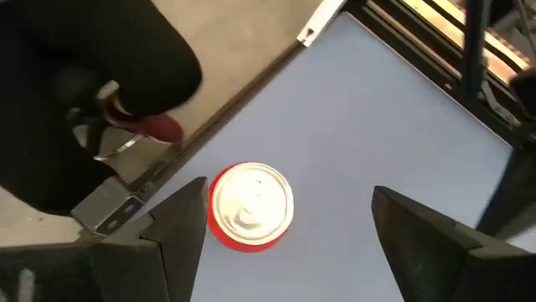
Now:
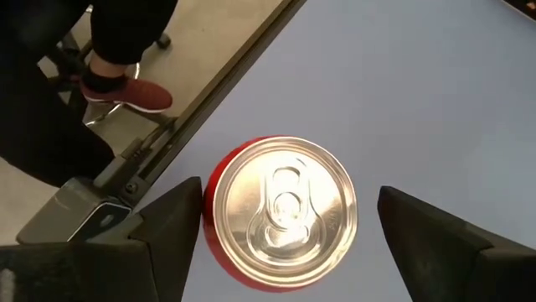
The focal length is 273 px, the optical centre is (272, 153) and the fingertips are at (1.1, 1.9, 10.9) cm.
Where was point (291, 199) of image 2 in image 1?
[256, 197]
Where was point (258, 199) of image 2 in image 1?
[237, 199]
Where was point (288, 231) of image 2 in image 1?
[254, 214]
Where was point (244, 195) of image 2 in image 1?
[229, 196]
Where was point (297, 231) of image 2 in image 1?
[259, 213]
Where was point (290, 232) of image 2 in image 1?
[255, 215]
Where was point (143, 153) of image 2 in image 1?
[157, 165]
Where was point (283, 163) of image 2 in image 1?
[255, 180]
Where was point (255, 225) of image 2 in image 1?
[234, 212]
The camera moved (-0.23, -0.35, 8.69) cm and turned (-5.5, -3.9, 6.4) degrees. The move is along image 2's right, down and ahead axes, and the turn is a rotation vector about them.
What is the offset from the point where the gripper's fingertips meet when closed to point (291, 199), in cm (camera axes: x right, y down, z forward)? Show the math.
Match in image 1: (256, 197)
Lens distortion: small
Without the rotation = (256, 197) rotated by (5.5, 3.9, -6.4) degrees = (278, 171)
Disparity in y = 171 - 199 = -28 px
Pixels from centre = 171 - 153 = 18 px
Depth = (focal length × move down - pixels from centre × move ahead) / disparity = (273 × (-0.35) - 18 × 8.69) / (-28) = (-95.55 - 156.42) / (-28) = -251.97 / (-28) = 9.0 cm
Right of the camera = (x - centre x) × depth / focal length = (291 - 272) × 9.0 / 273 = 0.6 cm
Down from the camera = (y - centre y) × depth / focal length = (199 - 153) × 9.0 / 273 = 1.5 cm
From the fingertips = (right, down, depth) - fingertips = (0.6, 1.5, 9.0) - (1.1, 1.9, 10.9) = (-0.5, -0.4, -1.9) cm
Between the fingers? yes
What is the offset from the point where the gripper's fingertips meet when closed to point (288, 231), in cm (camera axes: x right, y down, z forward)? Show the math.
Match in image 1: (254, 214)
Lens distortion: small
Without the rotation = (254, 214) rotated by (5.5, 3.9, -6.4) degrees = (278, 188)
Disparity in y = 188 - 231 = -43 px
Pixels from centre = 188 - 153 = 35 px
Depth = (focal length × move down - pixels from centre × move ahead) / disparity = (273 × (-0.35) - 35 × 8.69) / (-43) = (-95.55 - 304.15) / (-43) = -399.7 / (-43) = 9.3 cm
Right of the camera = (x - centre x) × depth / focal length = (288 - 272) × 9.3 / 273 = 0.5 cm
Down from the camera = (y - centre y) × depth / focal length = (231 - 153) × 9.3 / 273 = 2.7 cm
From the fingertips = (right, down, depth) - fingertips = (0.5, 2.7, 9.3) - (1.1, 1.9, 10.9) = (-0.6, 0.8, -1.6) cm
Between the fingers? yes
